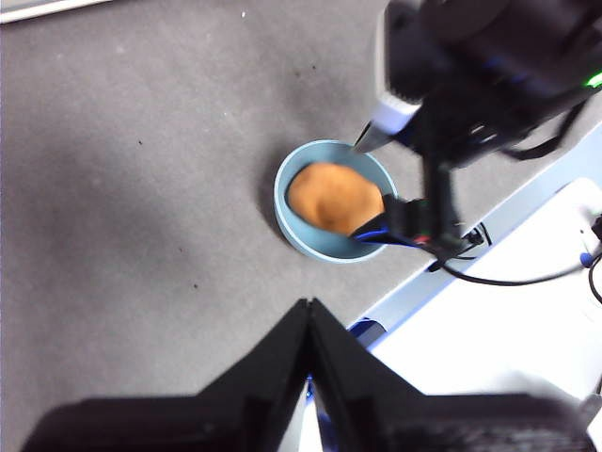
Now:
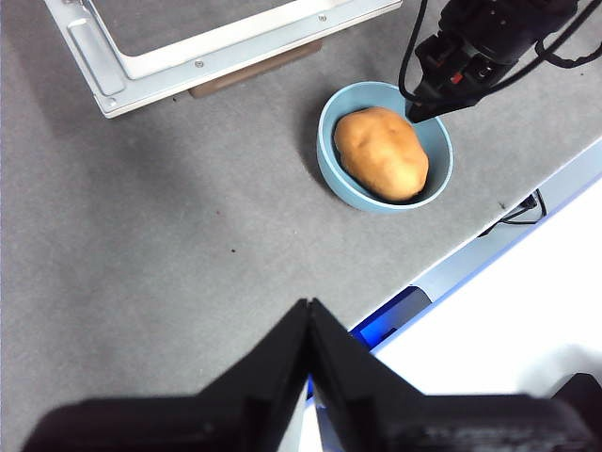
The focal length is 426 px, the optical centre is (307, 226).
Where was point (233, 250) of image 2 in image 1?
[195, 286]
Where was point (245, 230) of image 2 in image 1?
[208, 266]
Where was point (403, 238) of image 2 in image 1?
[357, 272]
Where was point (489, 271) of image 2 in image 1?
[437, 302]
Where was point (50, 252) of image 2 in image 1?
[10, 290]
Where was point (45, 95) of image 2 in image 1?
[11, 137]
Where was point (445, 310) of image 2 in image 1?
[400, 335]
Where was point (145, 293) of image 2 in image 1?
[106, 329]
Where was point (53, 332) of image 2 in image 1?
[11, 371]
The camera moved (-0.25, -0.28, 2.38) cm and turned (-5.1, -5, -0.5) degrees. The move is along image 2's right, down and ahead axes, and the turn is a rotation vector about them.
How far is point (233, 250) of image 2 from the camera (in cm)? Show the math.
In image 1: (195, 286)
Lens distortion: small
With the camera's turn undone = (195, 286) rotated by (5.1, 5, 0.5) degrees = (234, 246)
Disparity in y = 246 - 250 = -4 px, too small to triangulate
Depth: about 36.7 cm
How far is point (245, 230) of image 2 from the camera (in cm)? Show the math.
In image 1: (208, 266)
Lens distortion: small
With the camera's turn undone = (208, 266) rotated by (5.1, 5, 0.5) degrees = (247, 227)
Disparity in y = 227 - 230 = -3 px, too small to triangulate
Depth: about 37.3 cm
